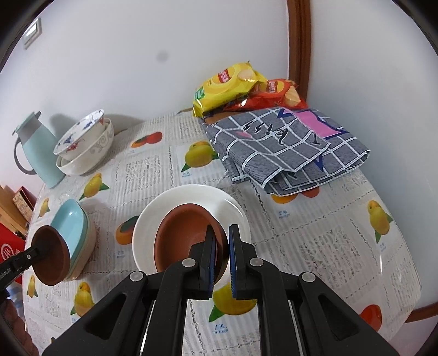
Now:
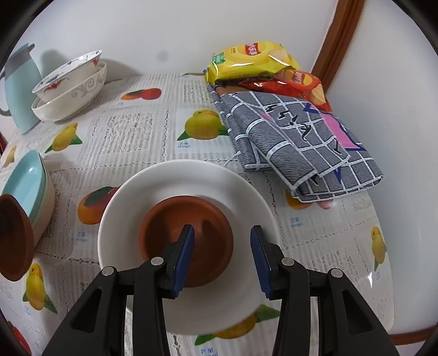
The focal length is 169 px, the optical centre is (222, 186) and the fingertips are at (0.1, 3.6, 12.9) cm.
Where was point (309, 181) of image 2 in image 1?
[287, 177]
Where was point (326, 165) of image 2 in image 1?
[303, 160]
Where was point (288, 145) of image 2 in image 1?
[256, 155]
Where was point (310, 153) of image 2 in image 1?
[285, 154]
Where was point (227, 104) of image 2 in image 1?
[211, 134]
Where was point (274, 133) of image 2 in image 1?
[245, 149]
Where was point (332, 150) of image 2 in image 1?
[310, 144]
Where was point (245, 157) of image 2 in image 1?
[231, 172]
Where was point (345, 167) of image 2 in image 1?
[326, 155]
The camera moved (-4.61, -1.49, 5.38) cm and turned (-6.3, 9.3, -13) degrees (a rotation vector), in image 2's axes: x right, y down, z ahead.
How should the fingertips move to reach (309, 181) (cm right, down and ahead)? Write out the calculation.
Same point in image 1: (287, 177)
Lens distortion: too large to triangulate
Depth by eye ≈ 18.4 cm
Right of the camera ≈ 10.4 cm
Down from the camera ≈ -0.6 cm
Offset = (right, down, depth) - fingertips = (10.4, -0.6, 18.4) - (0.1, 3.6, 12.9) = (10.3, -4.2, 5.5) cm
Would the fingertips close on that exact spot? no
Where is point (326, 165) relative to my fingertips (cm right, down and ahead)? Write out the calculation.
Same point in image 1: (303, 160)
Lens distortion: too large to triangulate
Depth by eye ≈ 19.2 cm
Right of the camera ≈ 13.8 cm
Down from the camera ≈ -2.8 cm
Offset = (right, down, depth) - fingertips = (13.8, -2.8, 19.2) - (0.1, 3.6, 12.9) = (13.7, -6.4, 6.3) cm
Would the fingertips close on that exact spot? no
